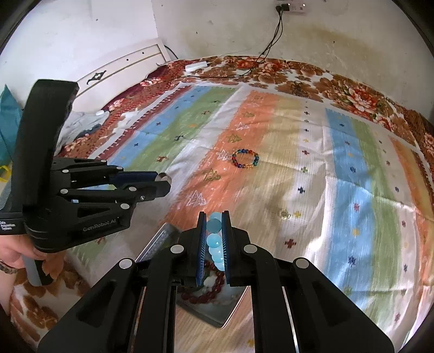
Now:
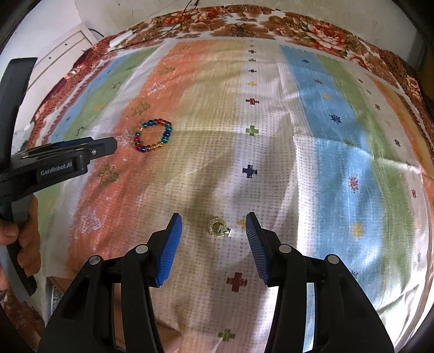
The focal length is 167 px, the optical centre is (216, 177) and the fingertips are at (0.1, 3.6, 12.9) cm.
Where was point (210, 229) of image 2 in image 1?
[279, 214]
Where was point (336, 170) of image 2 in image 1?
[346, 198]
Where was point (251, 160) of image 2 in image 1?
[302, 184]
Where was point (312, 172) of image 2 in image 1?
[333, 197]
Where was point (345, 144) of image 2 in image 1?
[354, 185]
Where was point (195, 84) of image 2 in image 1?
[271, 132]
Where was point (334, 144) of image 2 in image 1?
[347, 184]
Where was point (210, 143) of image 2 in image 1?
[282, 172]
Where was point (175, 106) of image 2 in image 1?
[259, 145]
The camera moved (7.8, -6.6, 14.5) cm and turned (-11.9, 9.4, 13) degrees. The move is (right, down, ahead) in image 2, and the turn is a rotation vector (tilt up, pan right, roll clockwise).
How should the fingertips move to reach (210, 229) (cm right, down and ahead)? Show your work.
Same point in image 1: (279, 214)
Lens distortion: small
Without the rotation = (279, 214) rotated by (11.9, -9.4, -13) degrees = (251, 167)
Parallax in y = 167 − 229 = -62 px
Pixels from centre = 167 − 177 = -10 px
Depth = (focal length × move down − pixels from centre × move ahead) / parallax = (167 × (-6.6) − (-10) × 14.5) / (-62) = (-1102.2 − (-145)) / (-62) = -957.2 / (-62) = 15.4 cm
Right of the camera = (x − centre x) × depth / focal length = (210 − 216) × 15.4 / 167 = -0.6 cm
Down from the camera = (y − centre y) × depth / focal length = (229 − 177) × 15.4 / 167 = 4.8 cm
From the fingertips = (right, down, depth) − fingertips = (-0.6, 4.8, 15.4) − (0.1, 3.6, 12.9) = (-0.7, 1.2, 2.5) cm
Would the fingertips close on that exact spot? no
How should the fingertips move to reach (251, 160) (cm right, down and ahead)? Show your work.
Same point in image 1: (302, 184)
Lens distortion: small
Without the rotation = (302, 184) rotated by (11.9, -9.4, -13) degrees = (267, 134)
Parallax in y = 134 − 160 = -26 px
Pixels from centre = 134 − 177 = -43 px
Depth = (focal length × move down − pixels from centre × move ahead) / parallax = (167 × (-6.6) − (-43) × 14.5) / (-26) = (-1102.2 − (-623.5)) / (-26) = -478.7 / (-26) = 18.4 cm
Right of the camera ≈ 3.9 cm
Down from the camera ≈ -2.0 cm
From the fingertips = (right, down, depth) − fingertips = (3.9, -2.0, 18.4) − (0.1, 3.6, 12.9) = (3.8, -5.6, 5.5) cm
Would the fingertips close on that exact spot? no
